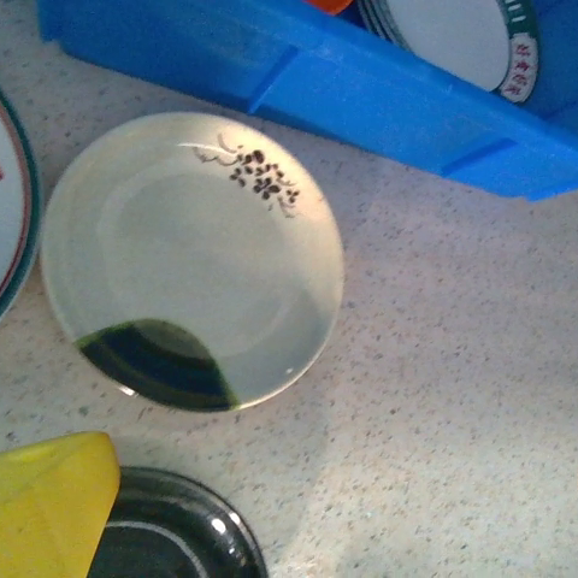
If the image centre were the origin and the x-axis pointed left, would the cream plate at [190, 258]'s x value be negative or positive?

positive

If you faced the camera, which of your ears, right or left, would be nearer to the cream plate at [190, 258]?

right

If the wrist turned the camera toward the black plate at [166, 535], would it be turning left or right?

left

